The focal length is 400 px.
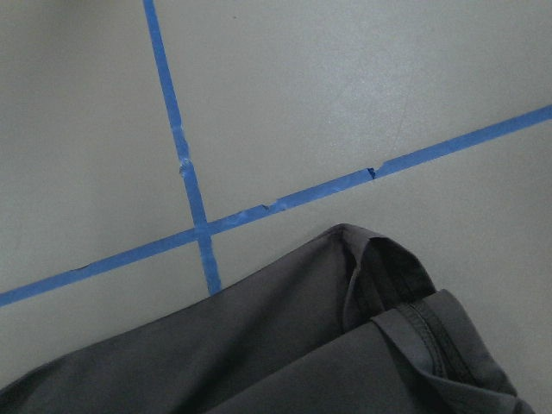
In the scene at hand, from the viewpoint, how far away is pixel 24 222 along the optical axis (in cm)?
32.1

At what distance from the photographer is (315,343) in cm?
24.5

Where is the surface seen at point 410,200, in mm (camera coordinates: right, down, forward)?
(90, -4, 269)

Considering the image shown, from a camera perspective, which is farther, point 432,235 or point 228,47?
point 228,47

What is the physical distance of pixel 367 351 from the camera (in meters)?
0.22

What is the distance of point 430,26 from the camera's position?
31.6 cm

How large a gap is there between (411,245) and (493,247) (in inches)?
1.93

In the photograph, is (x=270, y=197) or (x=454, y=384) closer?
(x=454, y=384)

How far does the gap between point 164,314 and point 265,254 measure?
8.0cm

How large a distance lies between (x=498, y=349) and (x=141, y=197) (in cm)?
26.0

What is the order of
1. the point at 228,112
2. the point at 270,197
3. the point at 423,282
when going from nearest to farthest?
the point at 423,282
the point at 270,197
the point at 228,112

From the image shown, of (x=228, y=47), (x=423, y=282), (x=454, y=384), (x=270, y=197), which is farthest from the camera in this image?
(x=228, y=47)

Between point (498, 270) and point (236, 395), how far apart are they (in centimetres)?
17.5

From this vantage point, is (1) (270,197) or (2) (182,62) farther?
(2) (182,62)

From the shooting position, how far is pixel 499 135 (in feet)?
0.90

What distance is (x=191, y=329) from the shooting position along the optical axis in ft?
0.85

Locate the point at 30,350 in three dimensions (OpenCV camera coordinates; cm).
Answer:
(-17.5, 10.3, 28.2)

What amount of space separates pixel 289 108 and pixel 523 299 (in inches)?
8.08

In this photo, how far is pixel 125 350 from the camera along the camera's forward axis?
0.859 ft

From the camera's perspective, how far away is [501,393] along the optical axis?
20.0 centimetres

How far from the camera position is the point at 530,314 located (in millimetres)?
232

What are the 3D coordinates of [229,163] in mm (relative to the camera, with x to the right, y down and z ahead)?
(-36, -32, 305)

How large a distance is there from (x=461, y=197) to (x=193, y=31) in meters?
0.27
